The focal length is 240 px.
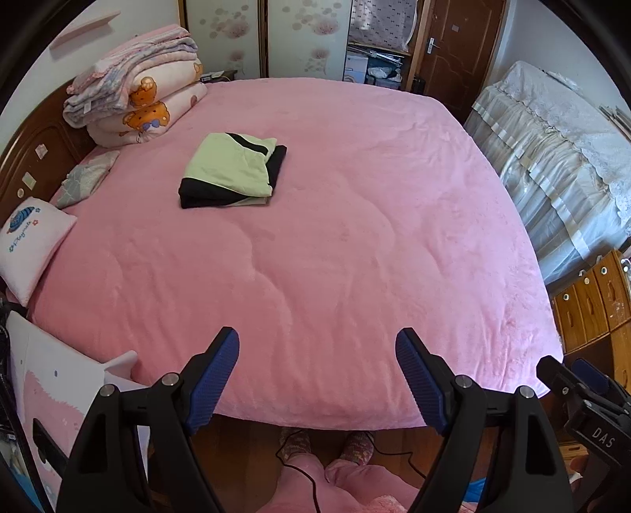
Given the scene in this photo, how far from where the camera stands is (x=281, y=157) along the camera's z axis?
26.55 inches

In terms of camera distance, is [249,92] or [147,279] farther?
[249,92]

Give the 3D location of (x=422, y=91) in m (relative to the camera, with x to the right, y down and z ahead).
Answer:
(1.077, -1.750, 1.778)

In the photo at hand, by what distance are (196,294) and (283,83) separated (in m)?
1.354

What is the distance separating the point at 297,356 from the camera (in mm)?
416

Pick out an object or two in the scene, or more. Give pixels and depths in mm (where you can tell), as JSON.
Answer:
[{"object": "black cable", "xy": [301, 471]}, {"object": "pink bedspread", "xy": [355, 236], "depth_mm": 560}, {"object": "white cushion", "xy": [30, 246]}, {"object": "small grey patterned pillow", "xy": [85, 179]}, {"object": "folded garment", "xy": [230, 172], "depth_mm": 588}, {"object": "dark wooden headboard", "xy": [27, 157]}]

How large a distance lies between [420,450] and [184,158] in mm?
1462

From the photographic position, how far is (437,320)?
45.9 centimetres

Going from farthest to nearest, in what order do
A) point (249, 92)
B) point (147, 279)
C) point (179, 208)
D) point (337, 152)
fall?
point (249, 92) → point (337, 152) → point (179, 208) → point (147, 279)

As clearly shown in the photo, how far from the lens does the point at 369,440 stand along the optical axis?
71.3cm

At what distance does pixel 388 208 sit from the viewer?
2.012 ft

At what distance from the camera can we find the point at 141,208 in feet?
1.939

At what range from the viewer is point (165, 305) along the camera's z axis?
17.49 inches

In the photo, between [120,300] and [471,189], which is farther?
[471,189]

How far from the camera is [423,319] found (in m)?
0.460

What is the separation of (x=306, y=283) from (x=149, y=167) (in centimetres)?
75.8

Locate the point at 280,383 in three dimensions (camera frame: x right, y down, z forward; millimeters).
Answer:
(-60, 206, 390)

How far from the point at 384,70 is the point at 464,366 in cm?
250.6
